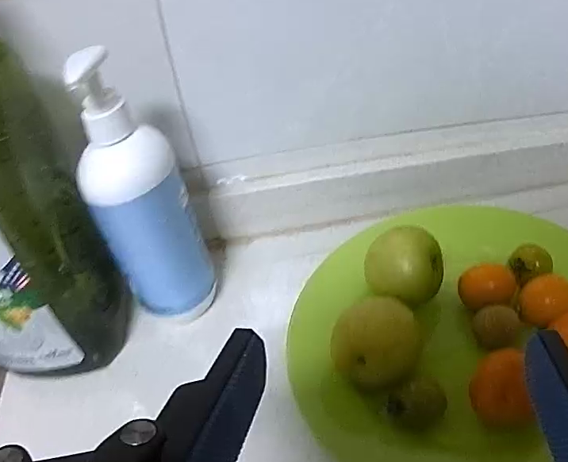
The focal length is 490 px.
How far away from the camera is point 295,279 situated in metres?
0.347

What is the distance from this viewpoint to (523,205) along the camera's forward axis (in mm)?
358

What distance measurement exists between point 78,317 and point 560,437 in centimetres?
27.7

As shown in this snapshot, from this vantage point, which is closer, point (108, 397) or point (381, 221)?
point (108, 397)

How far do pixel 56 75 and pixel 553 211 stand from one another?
0.390m

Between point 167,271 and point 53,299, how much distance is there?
7.5 centimetres

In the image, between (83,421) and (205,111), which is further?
(205,111)

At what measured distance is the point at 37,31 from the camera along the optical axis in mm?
282

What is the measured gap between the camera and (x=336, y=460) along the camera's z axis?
0.241m

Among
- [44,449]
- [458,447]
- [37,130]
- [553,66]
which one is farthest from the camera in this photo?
[553,66]

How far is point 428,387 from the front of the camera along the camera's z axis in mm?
233

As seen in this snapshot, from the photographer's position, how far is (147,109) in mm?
329

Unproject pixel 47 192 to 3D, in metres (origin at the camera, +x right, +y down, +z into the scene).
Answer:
(-0.137, -0.020, 0.256)

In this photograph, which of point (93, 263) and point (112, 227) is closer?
point (112, 227)

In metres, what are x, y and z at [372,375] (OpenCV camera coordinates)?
(0.044, 0.075, 0.242)

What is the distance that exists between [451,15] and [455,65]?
1.52 inches

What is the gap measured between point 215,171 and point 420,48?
0.572 ft

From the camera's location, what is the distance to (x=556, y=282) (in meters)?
0.255

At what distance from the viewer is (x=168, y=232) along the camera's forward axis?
11.19 inches

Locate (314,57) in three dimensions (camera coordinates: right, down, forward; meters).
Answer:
(0.017, -0.115, 0.311)

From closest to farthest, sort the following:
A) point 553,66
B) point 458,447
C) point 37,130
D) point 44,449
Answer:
point 458,447, point 37,130, point 44,449, point 553,66

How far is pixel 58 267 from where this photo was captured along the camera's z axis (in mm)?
265

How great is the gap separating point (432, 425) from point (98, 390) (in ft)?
0.708
